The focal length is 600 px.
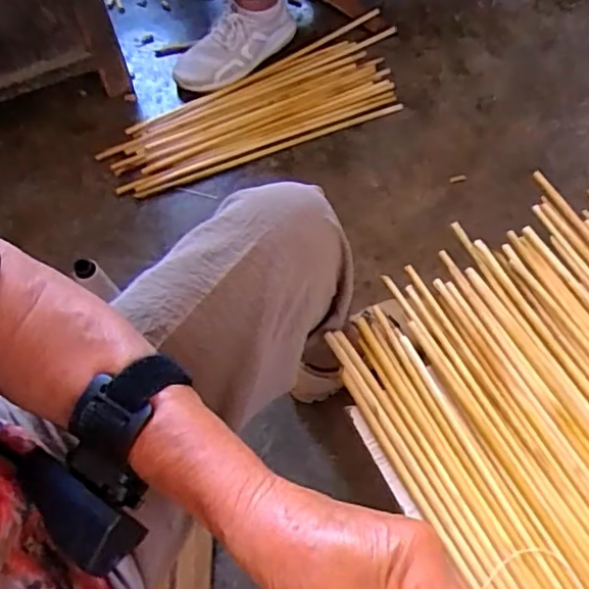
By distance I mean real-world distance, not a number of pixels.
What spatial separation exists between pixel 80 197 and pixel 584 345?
30.30 inches

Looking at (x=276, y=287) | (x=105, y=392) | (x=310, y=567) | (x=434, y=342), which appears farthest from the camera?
(x=434, y=342)

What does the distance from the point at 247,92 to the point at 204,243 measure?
0.679 meters

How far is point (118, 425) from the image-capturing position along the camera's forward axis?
29.8 cm

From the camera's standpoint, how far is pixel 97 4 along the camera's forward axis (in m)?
0.932

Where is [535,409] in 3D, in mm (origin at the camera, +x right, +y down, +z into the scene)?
(204, 97, 506)

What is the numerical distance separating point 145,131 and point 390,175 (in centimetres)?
41.4

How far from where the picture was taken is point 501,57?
3.580ft

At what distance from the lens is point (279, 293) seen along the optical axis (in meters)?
0.446

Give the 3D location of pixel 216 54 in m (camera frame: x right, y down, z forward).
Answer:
(-0.138, -0.427, 1.057)

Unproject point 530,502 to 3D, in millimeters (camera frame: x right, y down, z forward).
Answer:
(186, 164, 476)

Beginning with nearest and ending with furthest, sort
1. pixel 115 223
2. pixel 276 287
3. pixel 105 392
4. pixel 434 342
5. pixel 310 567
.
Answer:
pixel 310 567 < pixel 105 392 < pixel 276 287 < pixel 434 342 < pixel 115 223

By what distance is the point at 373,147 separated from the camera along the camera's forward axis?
3.299 feet

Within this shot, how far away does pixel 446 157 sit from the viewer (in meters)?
0.997

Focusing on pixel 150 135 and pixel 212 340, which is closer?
pixel 212 340

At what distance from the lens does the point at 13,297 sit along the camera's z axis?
316 mm

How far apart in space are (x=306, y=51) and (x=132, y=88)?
0.313 metres

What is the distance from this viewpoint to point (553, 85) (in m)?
1.011

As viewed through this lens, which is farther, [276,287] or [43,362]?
[276,287]

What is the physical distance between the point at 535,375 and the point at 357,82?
2.301ft

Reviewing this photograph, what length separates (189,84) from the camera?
1.061m

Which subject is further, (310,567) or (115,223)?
(115,223)

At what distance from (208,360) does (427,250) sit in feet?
1.815
